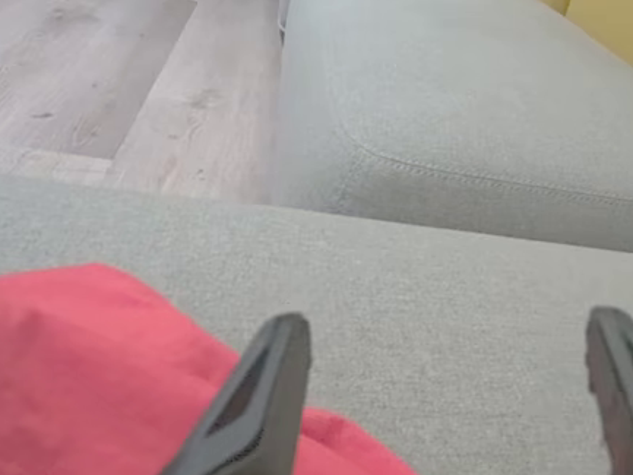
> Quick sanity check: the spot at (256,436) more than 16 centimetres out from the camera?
No.
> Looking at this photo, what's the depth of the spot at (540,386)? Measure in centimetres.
30.1 centimetres.
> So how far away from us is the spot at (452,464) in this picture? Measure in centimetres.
25.5 centimetres.
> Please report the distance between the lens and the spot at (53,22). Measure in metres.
1.902 metres.
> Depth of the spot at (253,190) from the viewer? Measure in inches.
49.7 inches.
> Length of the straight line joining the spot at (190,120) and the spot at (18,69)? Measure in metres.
0.380 metres.
